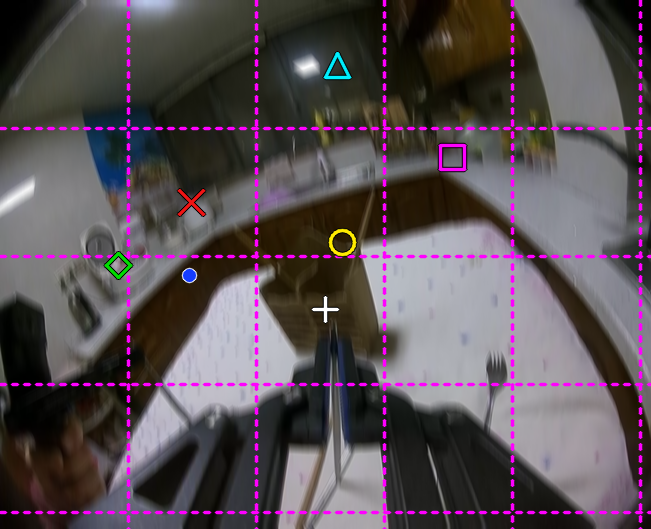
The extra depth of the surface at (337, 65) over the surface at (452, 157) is 0.184 meters.
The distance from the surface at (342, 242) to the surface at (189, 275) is 0.908 meters.
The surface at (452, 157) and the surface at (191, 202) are 1.808 meters apart.
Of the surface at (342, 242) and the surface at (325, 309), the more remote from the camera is the surface at (342, 242).
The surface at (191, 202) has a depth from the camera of 1.615 meters.
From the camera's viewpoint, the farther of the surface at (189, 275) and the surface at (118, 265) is the surface at (189, 275).
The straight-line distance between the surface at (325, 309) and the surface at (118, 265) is 1.231 meters.
